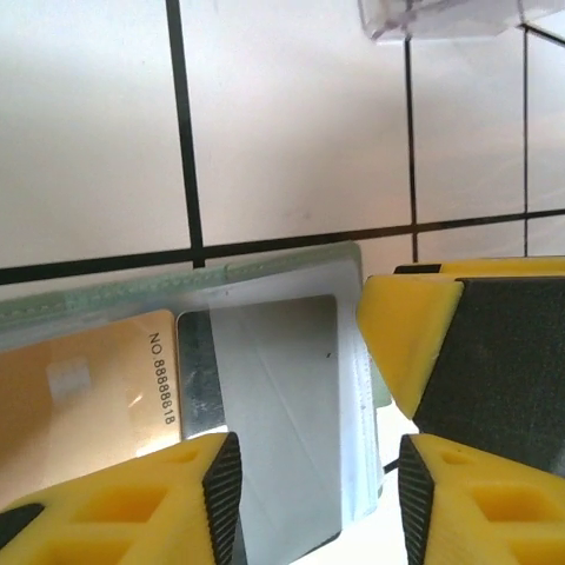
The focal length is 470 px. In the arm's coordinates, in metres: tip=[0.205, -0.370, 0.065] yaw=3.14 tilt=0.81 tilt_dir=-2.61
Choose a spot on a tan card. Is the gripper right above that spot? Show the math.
Tan card: pixel (46, 406)
Spot straight below the gripper: (197, 393)
Gap right in the picture ≈ -0.039 m
Gap up in the picture ≈ 0.005 m (as if seen from straight overhead; perspective puts the point's pixel below the landing spot)
Picture right, in the arm's axes = (cos(yaw), sin(yaw)) = (cos(3.14), sin(3.14)) = (-1.000, 0.002)
Picture up, in the arm's axes = (-sin(yaw), cos(yaw)) = (-0.002, -1.000)
Move = gap right * picture right + gap up * picture up = -0.039 * (-1.000, 0.002) + 0.005 * (-0.002, -1.000) = (0.039, -0.005) m
New position = tip + move = (0.205, -0.370) + (0.039, -0.005) = (0.244, -0.375) m
Length of the move = sqrt(0.039^2 + (-0.005)^2) = 0.039 m
Lined up (within 0.02 m)? 0.039 >= 0.02, so no
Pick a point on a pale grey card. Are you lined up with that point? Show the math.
Pale grey card: pixel (280, 399)
Spot straight below the gripper: (197, 393)
Gap right in the picture ≈ 0.031 m
Gap up in the picture ≈ -0.010 m
Picture right, in the arm's axes = (cos(yaw), sin(yaw)) = (cos(3.14), sin(3.14)) = (-1.000, 0.002)
Picture up, in the arm's axes = (-sin(yaw), cos(yaw)) = (-0.002, -1.000)
Move = gap right * picture right + gap up * picture up = 0.031 * (-1.000, 0.002) + (-0.010) * (-0.002, -1.000) = (-0.031, 0.010) m
New position = tip + move = (0.205, -0.370) + (-0.031, 0.010) = (0.174, -0.360) m
Length of the move = sqrt((-0.031)^2 + 0.010^2) = 0.033 m
Lined up (within 0.02 m)? 0.033 >= 0.02, so no
